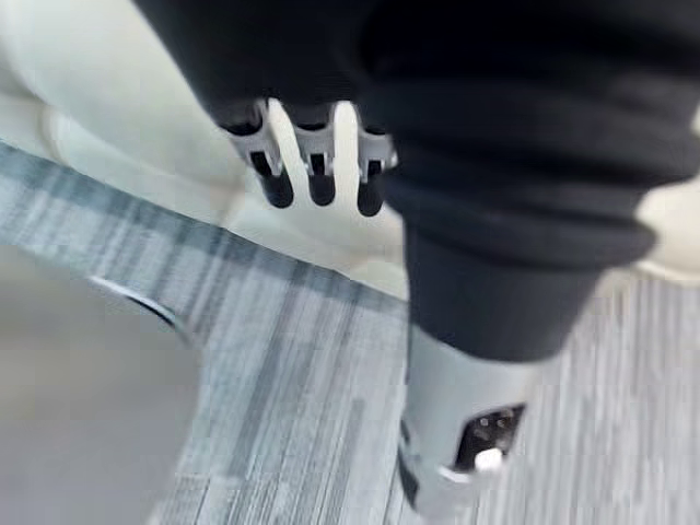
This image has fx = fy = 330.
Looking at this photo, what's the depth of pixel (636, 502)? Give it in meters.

0.956 m.

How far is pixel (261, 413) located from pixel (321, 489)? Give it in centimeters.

17.9 cm.

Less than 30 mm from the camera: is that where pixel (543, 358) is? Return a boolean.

False

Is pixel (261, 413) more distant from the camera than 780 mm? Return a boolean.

False

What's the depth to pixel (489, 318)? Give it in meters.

0.059 m.

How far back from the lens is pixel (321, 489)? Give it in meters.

0.590 m.

